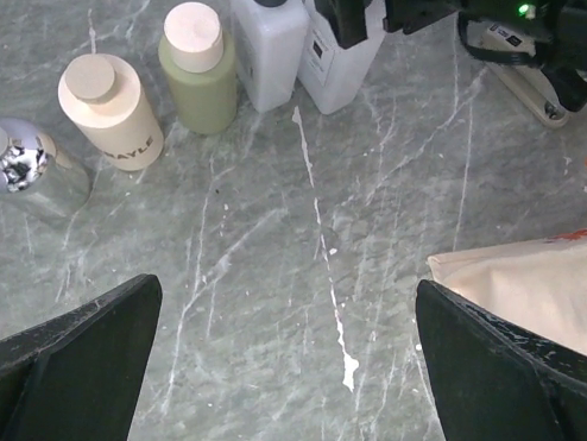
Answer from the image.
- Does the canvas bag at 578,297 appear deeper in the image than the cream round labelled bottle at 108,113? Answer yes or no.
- no
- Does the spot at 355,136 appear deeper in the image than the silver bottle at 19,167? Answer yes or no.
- yes
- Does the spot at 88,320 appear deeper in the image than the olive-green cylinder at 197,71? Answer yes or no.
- no
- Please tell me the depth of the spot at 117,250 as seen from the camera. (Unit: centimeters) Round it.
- Depth: 50 cm.
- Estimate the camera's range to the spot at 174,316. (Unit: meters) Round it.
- About 0.49 m from the camera.
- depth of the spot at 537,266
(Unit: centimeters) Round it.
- Maybe 35 cm.
